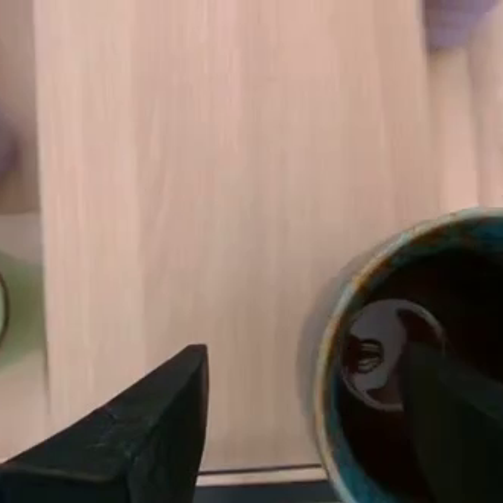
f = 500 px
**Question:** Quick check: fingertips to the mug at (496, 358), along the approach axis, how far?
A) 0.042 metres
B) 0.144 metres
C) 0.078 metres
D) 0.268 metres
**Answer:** C)

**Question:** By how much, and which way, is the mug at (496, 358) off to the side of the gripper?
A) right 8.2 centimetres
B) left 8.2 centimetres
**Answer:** A)

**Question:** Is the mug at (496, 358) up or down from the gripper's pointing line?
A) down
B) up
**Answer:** A)

